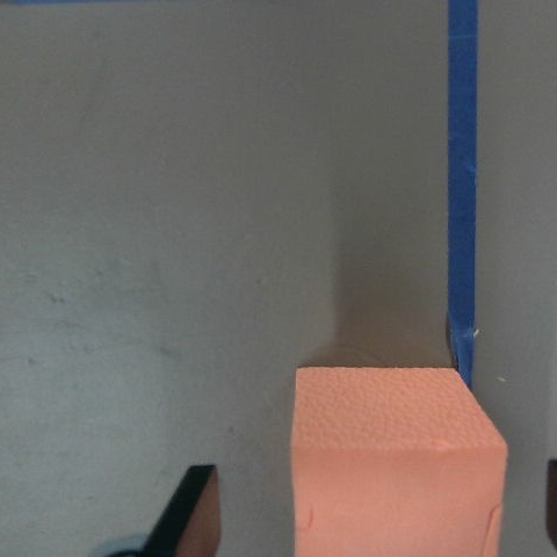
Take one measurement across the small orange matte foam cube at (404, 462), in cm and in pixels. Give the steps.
Real size ~ 5.8 cm
Endpoints: (291, 462), (505, 462)
Apparent size = 505 - 291 = 214 px
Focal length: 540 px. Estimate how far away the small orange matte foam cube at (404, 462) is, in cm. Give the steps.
Depth = focal length * real size / apparent size = 540 * 5.8 / 214 = 14.6 cm
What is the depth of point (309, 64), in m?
0.18
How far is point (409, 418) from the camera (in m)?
0.16
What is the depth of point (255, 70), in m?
0.18
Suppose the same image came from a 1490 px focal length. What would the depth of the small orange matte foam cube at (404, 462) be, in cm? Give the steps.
Depth = focal length * real size / apparent size = 1490 * 5.8 / 214 = 40.4 cm
